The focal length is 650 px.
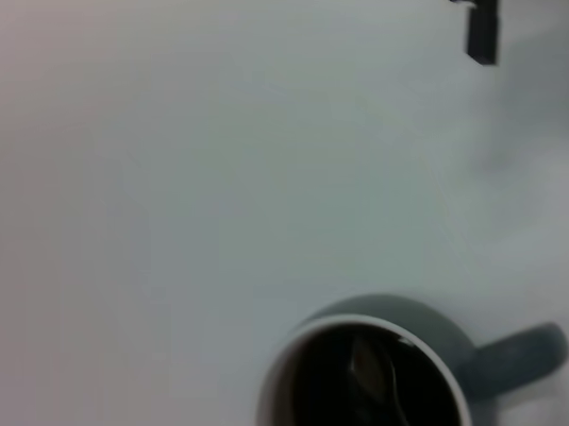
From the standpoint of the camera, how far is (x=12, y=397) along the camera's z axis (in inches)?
14.85

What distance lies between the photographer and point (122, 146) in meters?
0.372

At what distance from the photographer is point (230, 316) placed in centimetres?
34.1

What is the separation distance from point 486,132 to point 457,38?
49 millimetres

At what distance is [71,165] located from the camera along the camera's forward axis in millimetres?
382

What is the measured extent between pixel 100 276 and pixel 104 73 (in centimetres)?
11.9

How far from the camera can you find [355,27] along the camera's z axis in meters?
0.335

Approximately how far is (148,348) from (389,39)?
207 millimetres

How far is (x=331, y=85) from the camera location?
0.336 metres

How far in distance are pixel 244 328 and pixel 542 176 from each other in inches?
6.44

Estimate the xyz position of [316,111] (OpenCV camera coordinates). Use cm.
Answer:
(1.7, -5.3, 33.7)

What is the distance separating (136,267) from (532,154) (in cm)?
21.3

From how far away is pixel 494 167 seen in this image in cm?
30.7

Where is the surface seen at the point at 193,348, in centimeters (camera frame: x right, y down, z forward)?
(-4.9, 7.2, 34.5)

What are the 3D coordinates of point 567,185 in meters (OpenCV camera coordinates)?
(0.128, -0.013, 0.296)

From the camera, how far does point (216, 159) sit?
35.2cm

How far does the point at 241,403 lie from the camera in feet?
1.094

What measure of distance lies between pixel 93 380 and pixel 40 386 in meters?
0.034
